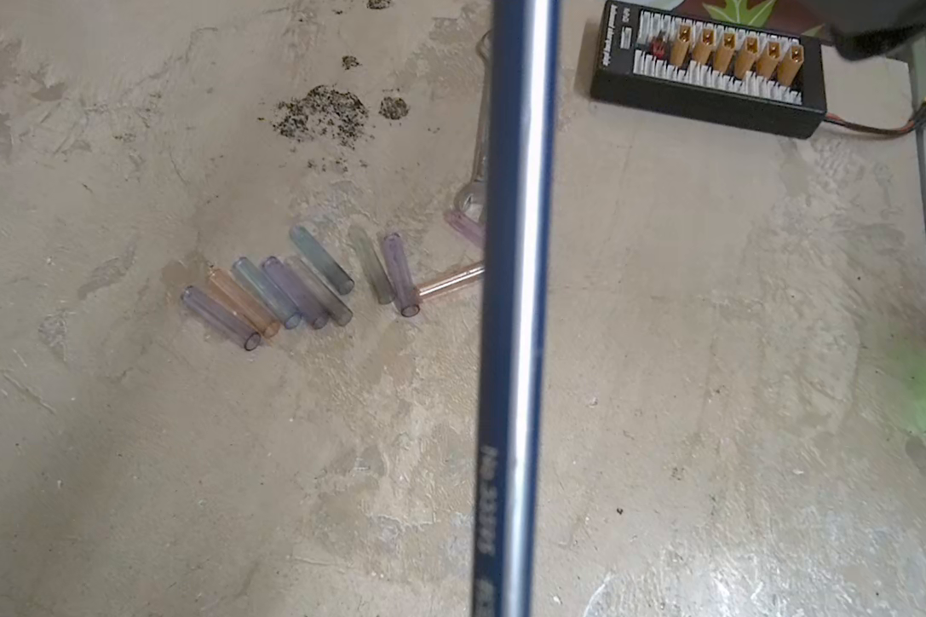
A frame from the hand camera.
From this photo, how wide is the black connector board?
0.064 metres.
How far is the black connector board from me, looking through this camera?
0.356 metres.
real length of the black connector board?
0.143 metres.
